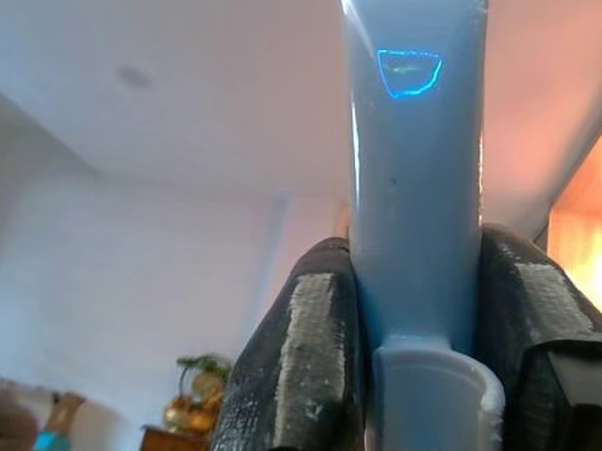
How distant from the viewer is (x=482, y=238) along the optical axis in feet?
0.26

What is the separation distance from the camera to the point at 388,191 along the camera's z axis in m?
0.07

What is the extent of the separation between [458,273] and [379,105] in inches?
1.08

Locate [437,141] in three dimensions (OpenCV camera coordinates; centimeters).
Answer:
(2.0, -1.2, 7.2)

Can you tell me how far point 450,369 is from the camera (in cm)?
6.6

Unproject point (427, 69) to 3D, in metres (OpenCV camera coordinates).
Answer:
(0.019, -0.023, 0.072)

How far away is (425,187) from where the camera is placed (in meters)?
0.07

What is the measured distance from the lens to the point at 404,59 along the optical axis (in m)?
0.07

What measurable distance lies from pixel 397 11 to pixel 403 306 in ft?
0.14

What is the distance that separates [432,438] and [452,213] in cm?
3.3

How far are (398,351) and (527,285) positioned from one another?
0.02 m

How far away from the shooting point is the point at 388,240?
0.07 metres

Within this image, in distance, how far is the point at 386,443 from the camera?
2.84 inches

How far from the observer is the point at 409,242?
2.85 inches

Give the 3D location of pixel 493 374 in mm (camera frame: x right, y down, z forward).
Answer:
(25, 20, 63)

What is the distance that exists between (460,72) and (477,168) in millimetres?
14

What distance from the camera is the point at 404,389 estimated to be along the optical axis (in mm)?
69

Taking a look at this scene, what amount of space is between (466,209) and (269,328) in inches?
1.33
